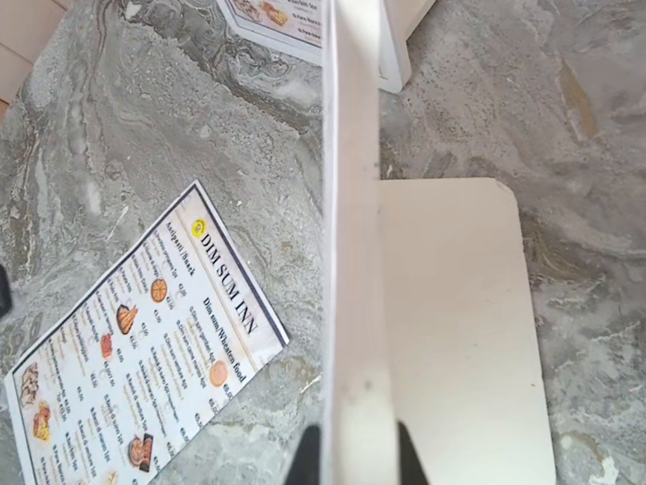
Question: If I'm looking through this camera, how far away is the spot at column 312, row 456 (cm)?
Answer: It's 8.8 centimetres away.

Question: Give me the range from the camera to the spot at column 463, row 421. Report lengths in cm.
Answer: I'd say 25.8 centimetres.

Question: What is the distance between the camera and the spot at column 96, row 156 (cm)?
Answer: About 44.6 centimetres from the camera.

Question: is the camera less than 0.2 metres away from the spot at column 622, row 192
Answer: No

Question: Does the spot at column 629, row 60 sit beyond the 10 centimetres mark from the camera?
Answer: Yes

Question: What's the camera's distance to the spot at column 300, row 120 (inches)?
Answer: I'd say 13.9 inches.

